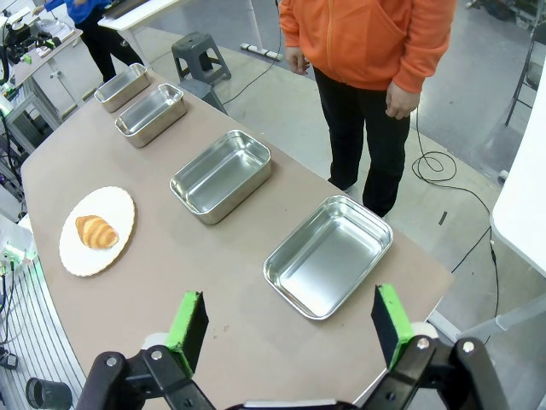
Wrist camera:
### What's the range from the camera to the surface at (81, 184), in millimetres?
708mm

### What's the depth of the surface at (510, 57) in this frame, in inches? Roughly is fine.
76in

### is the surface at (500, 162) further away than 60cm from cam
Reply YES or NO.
YES

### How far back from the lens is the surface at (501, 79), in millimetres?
1815mm

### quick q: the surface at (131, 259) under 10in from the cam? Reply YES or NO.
NO

